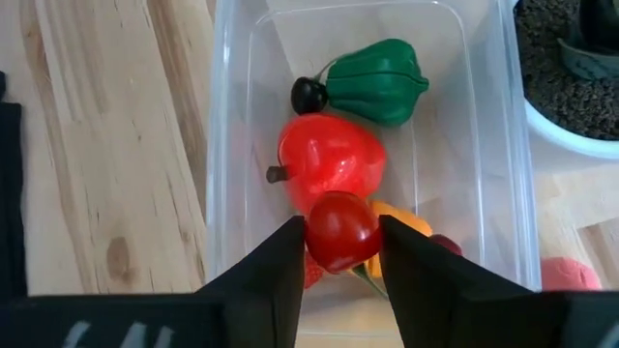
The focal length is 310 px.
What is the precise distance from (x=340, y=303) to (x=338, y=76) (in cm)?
13.3

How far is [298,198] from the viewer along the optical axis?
6.47 inches

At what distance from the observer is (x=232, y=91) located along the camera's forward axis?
5.38 inches

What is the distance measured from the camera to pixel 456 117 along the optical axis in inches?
8.05

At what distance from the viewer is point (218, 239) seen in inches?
4.82

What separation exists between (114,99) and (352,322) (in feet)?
0.744

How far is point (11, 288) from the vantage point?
213mm

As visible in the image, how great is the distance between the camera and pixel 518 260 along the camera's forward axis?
4.53 inches

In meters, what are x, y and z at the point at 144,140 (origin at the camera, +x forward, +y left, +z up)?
(0.223, 0.123, 0.025)

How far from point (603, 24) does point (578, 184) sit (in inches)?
5.03

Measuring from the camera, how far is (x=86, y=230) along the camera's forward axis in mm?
218

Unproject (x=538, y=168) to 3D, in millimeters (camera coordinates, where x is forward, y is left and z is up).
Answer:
(167, -119, 3)

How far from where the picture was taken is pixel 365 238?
9.1 cm

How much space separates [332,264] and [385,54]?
0.124m

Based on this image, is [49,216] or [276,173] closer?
[276,173]

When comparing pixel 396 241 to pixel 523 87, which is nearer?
pixel 396 241

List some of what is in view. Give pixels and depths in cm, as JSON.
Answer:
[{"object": "small dark ball", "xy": [309, 95], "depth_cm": 19.1}, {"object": "white plant pot", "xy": [571, 126], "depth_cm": 13.1}, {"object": "green pepper", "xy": [375, 82], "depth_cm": 17.0}, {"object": "small round red fruit", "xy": [340, 230], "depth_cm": 9.0}]

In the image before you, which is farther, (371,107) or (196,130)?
(196,130)
